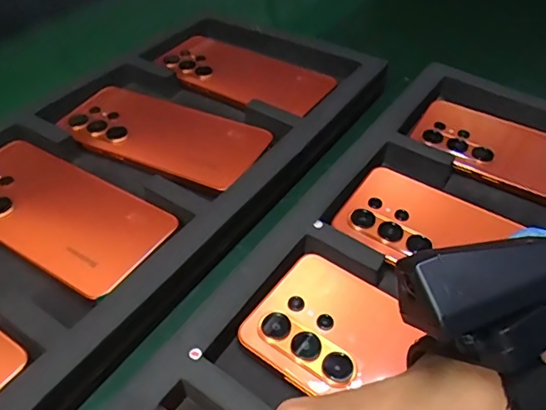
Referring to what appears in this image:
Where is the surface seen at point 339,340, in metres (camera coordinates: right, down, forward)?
(0.037, 0.075, 0.273)

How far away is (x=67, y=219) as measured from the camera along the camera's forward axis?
33.4 cm

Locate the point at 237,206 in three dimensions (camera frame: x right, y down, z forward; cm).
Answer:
(-2.3, 0.1, 32.7)

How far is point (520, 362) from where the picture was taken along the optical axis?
0.599ft

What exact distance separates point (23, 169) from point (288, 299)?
224mm

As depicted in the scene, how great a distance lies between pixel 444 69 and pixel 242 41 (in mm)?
206

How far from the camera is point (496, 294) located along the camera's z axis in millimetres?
184

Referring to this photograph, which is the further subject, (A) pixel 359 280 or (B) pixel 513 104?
(B) pixel 513 104

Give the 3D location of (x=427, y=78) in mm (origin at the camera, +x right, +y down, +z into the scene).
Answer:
(134, -110, 428)

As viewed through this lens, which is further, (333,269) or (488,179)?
(488,179)

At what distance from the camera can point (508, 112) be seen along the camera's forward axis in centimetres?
41.4

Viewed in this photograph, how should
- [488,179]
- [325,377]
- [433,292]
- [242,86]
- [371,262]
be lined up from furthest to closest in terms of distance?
[242,86]
[488,179]
[371,262]
[325,377]
[433,292]

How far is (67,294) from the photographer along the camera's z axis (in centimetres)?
29.5

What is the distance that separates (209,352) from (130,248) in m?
0.095

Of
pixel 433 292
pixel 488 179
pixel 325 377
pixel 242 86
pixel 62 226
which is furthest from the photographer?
pixel 242 86

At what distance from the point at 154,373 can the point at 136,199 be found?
135 mm

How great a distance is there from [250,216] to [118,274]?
9.2 cm

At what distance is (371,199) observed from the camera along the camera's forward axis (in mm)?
344

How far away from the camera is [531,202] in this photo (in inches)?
14.24

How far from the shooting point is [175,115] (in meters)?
0.415

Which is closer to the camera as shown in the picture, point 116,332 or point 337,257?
point 116,332

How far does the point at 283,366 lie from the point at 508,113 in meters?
0.294

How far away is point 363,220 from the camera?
0.331 m
